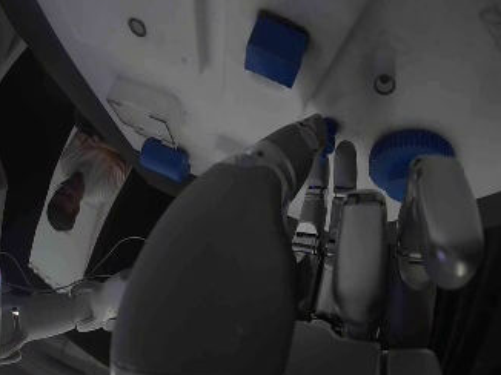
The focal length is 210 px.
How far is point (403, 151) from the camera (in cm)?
10.3
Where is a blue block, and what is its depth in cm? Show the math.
Location: (275, 49)
Edge pixels: (265, 76), (286, 22)
Size in pixels = sqrt((286 - 265)^2 + (76 - 22)^2) = 58 px
Actual size: about 2.1 cm
Depth = focal length * actual size / size in pixels = 210 * 2.1 / 58 = 7.6 cm
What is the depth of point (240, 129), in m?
0.168
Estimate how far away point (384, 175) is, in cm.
12.2
